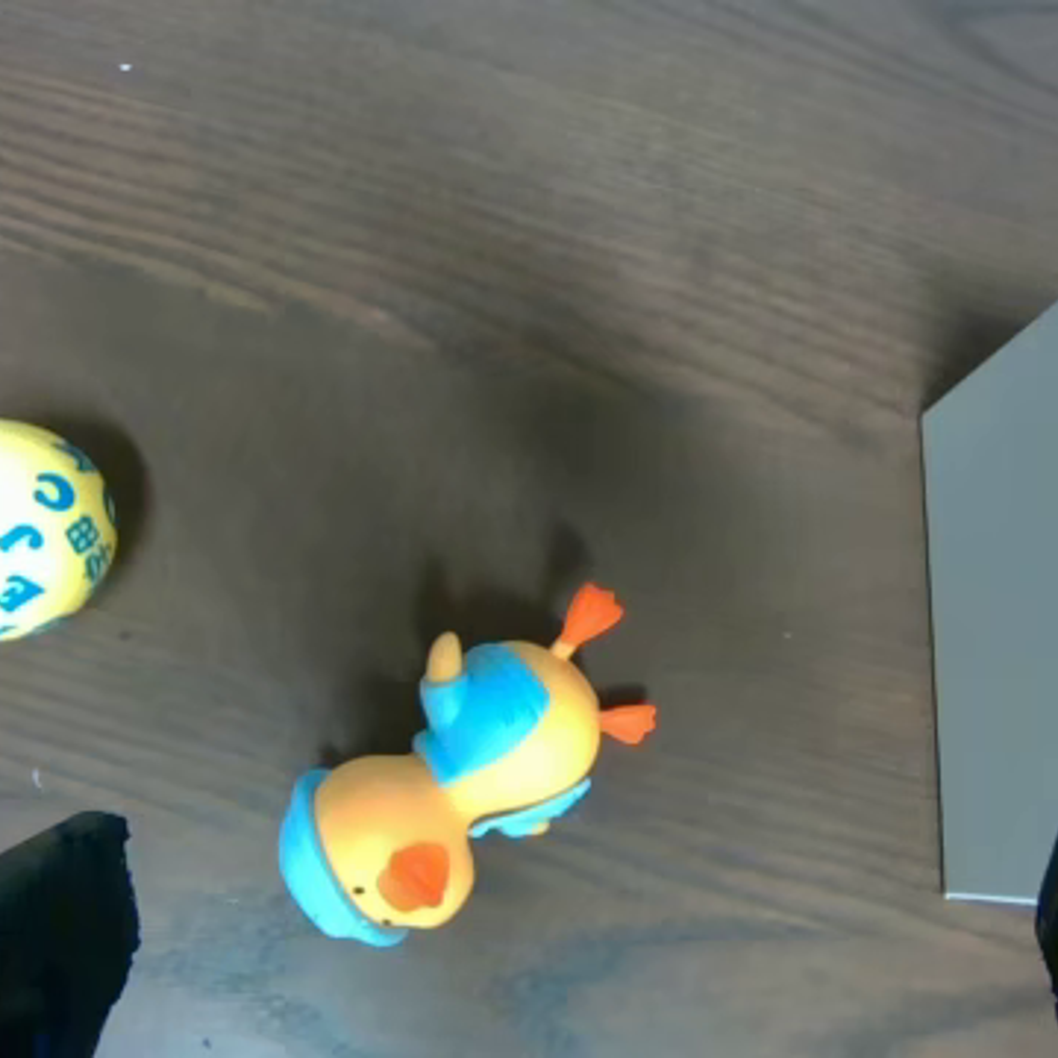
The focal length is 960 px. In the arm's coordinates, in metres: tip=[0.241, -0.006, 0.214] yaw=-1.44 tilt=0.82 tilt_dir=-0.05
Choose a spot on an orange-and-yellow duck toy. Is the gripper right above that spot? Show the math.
Orange-and-yellow duck toy: at (386, 812)
Going straight down, the gripper lands at: (449, 873)
Gap right in the picture ≈ -0.018 m
Gap up in the picture ≈ 0.015 m
Picture right, in the arm's axes = (cos(yaw), sin(yaw)) = (cos(-1.44), sin(-1.44)) = (0.130, -0.991)
Picture up, in the arm's axes = (-sin(yaw), cos(yaw)) = (0.991, 0.130)
Move = gap right · picture right + gap up · picture up = -0.018 · (0.130, -0.991) + 0.015 · (0.991, 0.130) = (0.013, 0.020) m
New position = tip + move = (0.241, -0.006) + (0.013, 0.020) = (0.254, 0.014) m
Distance to move = √(0.013² + 0.020²) = 0.024 m
Lined up (within 0.02 m)? 0.024 ≥ 0.02, so no
